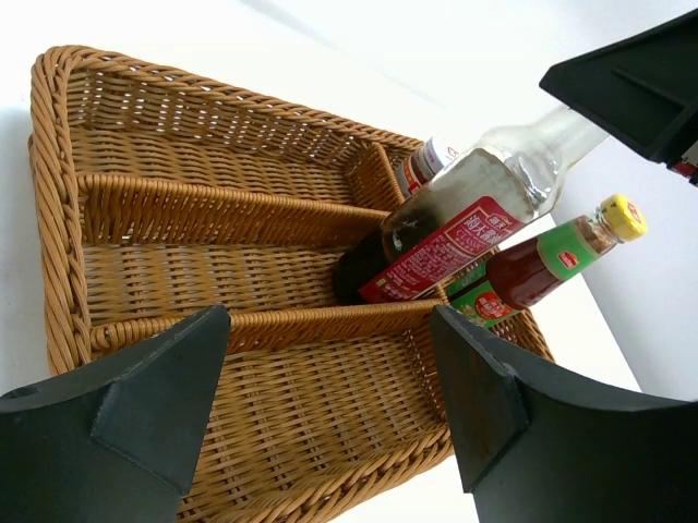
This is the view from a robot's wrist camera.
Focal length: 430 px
Input: distance from fingertips to the brown wicker divided tray at x=192, y=191?
Output: About 14.4 centimeters.
